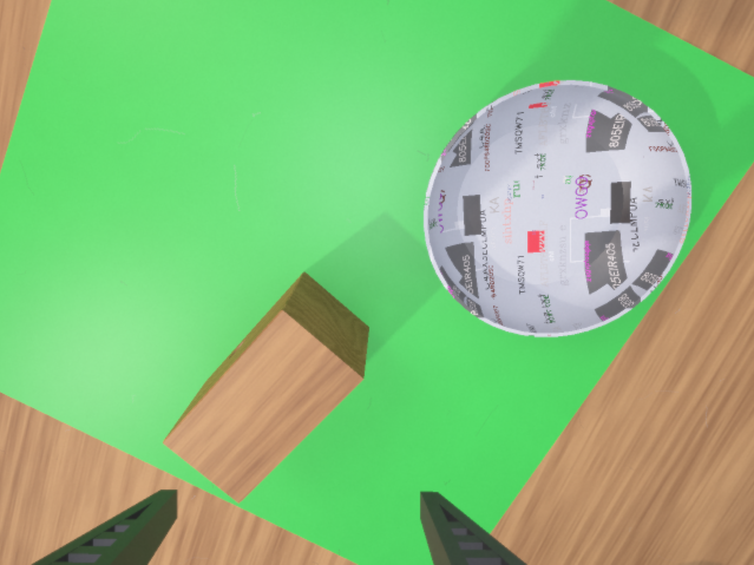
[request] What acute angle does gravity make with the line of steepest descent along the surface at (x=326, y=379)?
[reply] about 90 deg
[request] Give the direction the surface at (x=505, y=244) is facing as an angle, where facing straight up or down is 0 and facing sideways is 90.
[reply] about 0 deg
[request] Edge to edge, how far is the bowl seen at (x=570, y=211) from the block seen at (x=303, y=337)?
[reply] about 1.5 inches
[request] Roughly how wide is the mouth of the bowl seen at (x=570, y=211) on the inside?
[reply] about 3.3 inches
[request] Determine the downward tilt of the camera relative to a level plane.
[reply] about 74 deg
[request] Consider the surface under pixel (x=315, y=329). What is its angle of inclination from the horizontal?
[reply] about 89 deg
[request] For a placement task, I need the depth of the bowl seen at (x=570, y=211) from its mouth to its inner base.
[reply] about 0.8 inches
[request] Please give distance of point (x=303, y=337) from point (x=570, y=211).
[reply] about 4.3 inches
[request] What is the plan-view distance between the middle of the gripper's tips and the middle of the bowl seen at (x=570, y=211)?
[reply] about 3.8 inches
